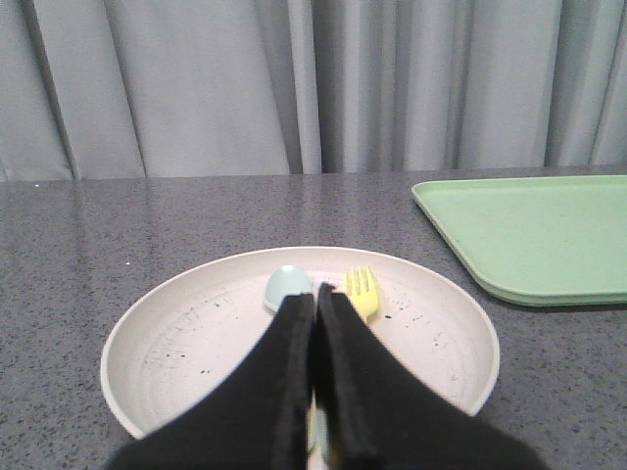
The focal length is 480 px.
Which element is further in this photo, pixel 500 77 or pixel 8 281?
pixel 500 77

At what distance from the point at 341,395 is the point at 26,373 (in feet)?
0.844

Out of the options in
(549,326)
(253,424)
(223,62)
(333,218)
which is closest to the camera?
(253,424)

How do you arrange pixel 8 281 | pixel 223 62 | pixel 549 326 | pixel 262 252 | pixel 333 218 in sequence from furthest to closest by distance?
pixel 223 62 → pixel 333 218 → pixel 8 281 → pixel 262 252 → pixel 549 326

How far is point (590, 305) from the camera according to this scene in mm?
321

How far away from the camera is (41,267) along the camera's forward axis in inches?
15.54

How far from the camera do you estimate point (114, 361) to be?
23.7 cm

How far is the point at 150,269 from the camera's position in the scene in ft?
1.270

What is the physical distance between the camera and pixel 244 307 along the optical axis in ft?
1.049

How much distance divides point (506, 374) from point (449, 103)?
1.517ft

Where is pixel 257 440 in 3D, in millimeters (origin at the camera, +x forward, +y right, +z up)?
(61, -7, -29)

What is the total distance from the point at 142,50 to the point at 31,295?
35.3 centimetres

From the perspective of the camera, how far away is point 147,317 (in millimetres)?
281

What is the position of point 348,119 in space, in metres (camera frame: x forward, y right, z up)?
(0.635, 0.045, 0.123)

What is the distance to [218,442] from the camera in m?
0.060

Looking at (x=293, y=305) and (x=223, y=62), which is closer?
(x=293, y=305)

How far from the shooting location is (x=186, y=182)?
2.053 feet

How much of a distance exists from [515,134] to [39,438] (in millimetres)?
624

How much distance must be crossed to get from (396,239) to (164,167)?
0.360 meters

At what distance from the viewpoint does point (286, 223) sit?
1.575 ft

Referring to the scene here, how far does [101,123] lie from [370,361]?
0.617 metres

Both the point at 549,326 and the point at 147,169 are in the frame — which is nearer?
the point at 549,326

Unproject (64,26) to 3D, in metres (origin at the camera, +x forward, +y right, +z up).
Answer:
(0.566, -0.292, 0.218)
